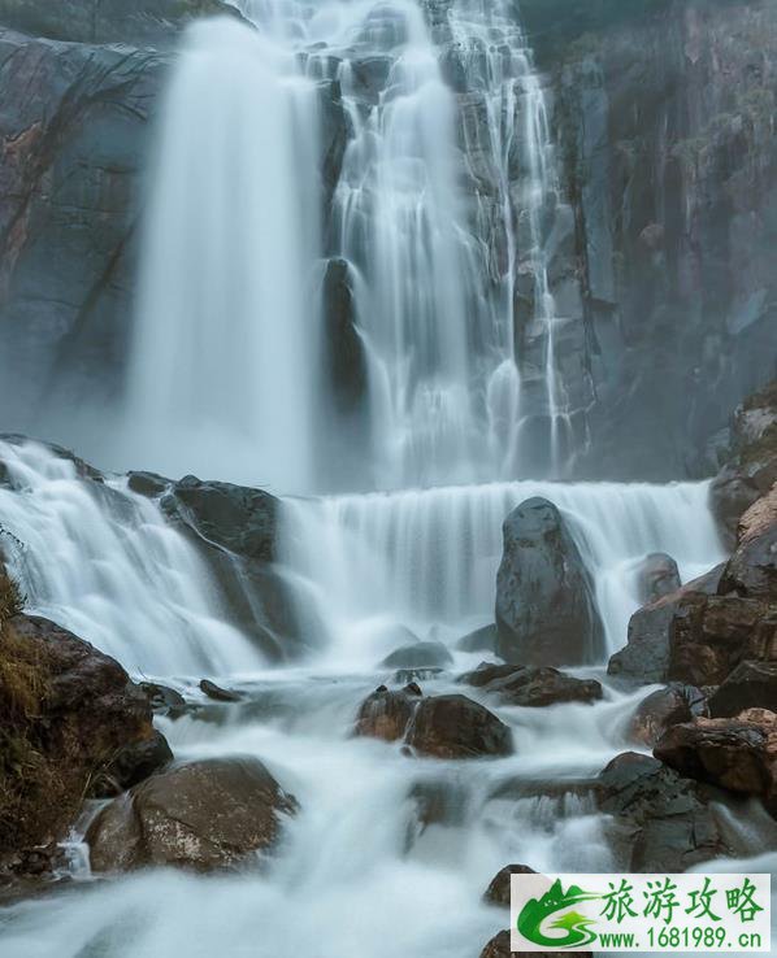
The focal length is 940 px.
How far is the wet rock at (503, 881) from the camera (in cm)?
599.2
